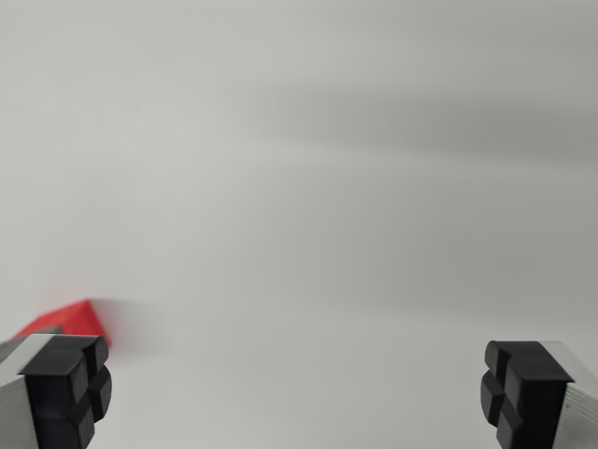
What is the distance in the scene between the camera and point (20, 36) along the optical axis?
39.9 cm

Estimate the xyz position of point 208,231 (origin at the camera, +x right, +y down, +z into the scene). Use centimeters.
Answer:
(-9.1, 0.5, 43.8)

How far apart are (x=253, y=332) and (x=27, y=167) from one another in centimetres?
25.3

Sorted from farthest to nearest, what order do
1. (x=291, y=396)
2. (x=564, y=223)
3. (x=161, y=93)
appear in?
1. (x=291, y=396)
2. (x=564, y=223)
3. (x=161, y=93)

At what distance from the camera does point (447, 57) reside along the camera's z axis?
0.404 meters

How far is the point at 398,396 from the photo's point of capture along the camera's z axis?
481mm

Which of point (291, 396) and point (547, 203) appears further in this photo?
point (291, 396)

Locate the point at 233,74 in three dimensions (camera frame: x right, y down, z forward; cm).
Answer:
(-6.3, -13.0, 40.6)

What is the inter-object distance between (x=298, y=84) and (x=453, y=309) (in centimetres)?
25.6

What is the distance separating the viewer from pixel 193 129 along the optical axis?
41.7 centimetres

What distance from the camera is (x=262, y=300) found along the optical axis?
45.4cm

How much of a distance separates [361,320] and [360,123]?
0.187m

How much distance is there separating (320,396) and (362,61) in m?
0.323

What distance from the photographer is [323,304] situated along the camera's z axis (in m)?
0.456

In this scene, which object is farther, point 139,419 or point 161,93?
point 139,419

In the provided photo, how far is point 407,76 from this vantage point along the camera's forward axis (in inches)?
16.03

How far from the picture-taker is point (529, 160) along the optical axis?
425 millimetres

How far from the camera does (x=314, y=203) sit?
1.420 feet

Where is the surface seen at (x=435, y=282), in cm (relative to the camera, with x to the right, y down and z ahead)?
(12.3, 5.4, 45.2)

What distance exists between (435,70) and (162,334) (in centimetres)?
35.0

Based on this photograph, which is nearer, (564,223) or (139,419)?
(564,223)

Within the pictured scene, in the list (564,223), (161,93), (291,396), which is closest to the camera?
(161,93)

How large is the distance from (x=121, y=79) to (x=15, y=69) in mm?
90
